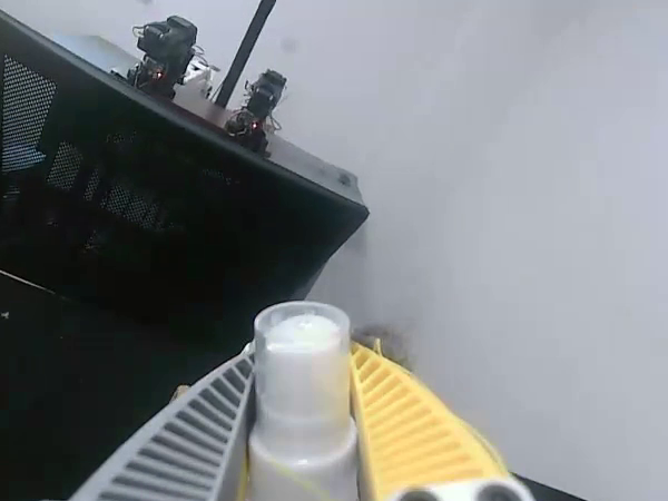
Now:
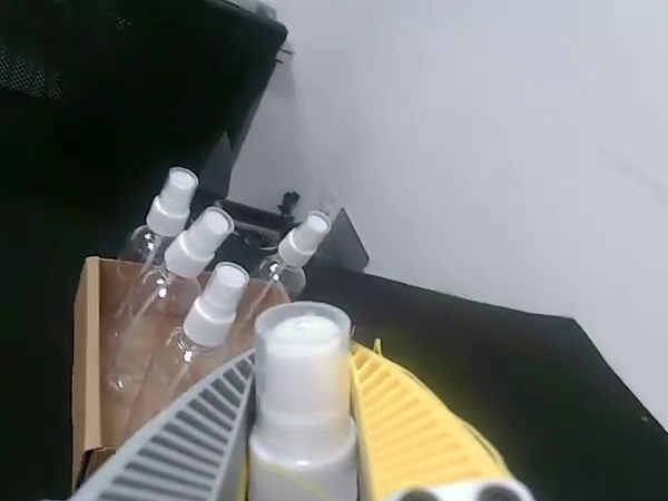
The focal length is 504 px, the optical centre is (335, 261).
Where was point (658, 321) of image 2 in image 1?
out of view
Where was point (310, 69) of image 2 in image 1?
[383, 230]
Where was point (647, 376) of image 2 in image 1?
out of view
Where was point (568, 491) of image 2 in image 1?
out of view
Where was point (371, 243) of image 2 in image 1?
hidden
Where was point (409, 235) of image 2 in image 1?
[466, 398]
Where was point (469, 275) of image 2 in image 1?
[527, 451]
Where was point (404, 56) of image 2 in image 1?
[472, 229]
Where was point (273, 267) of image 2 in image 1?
hidden
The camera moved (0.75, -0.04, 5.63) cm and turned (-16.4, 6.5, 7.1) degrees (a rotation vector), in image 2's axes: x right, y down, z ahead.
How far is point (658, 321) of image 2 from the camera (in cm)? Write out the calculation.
In image 1: out of view, so can't triangulate
Estimated depth ≈ 70.8 cm
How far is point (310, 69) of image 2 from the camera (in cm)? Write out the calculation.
In image 1: (383, 230)
Lens distortion: small
With the camera's turn undone = (383, 230) rotated by (16.4, -6.5, -7.1) degrees = (313, 76)
Disparity in y = 76 − 69 = 7 px, too small to triangulate
Estimated depth ≈ 183.5 cm
